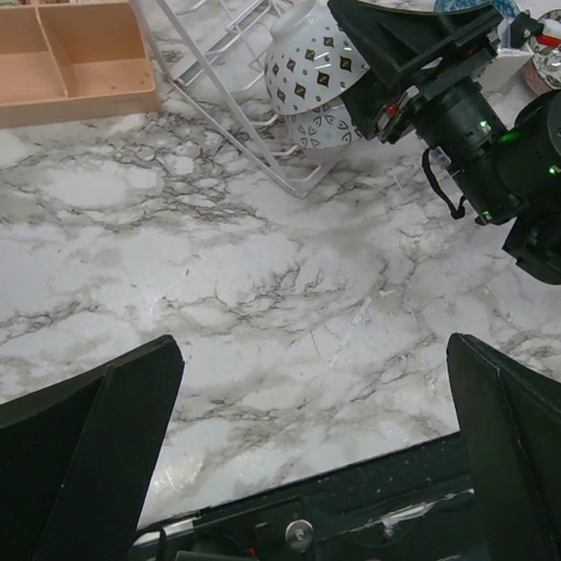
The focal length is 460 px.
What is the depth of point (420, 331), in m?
0.53
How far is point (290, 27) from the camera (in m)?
0.38
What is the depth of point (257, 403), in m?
0.49
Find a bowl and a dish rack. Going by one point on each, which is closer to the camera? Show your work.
Bowl: pixel (312, 63), depth ≈ 37.9 cm
Dish rack: pixel (236, 46), depth ≈ 52.3 cm
Depths: 37.9 < 52.3
Answer: bowl
